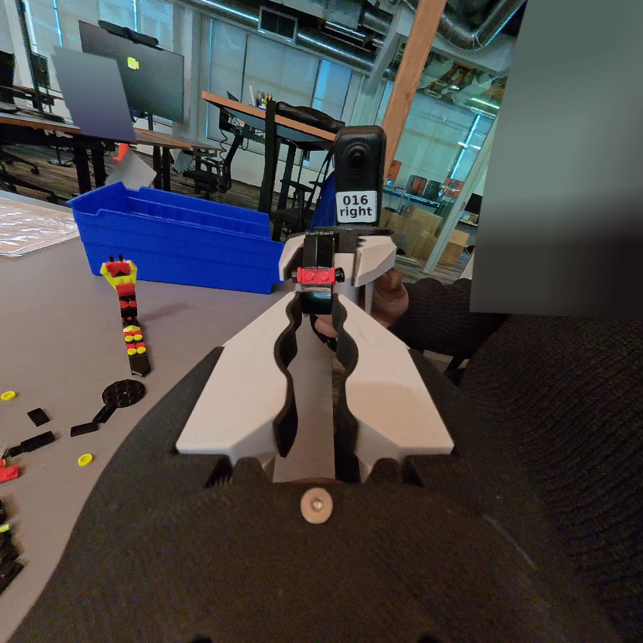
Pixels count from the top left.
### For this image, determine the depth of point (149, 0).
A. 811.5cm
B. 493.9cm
B

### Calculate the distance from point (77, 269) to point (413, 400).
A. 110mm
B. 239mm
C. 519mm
C

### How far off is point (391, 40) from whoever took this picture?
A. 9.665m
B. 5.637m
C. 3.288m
C

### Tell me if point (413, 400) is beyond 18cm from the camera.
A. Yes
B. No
B

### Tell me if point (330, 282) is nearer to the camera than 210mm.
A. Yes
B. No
A

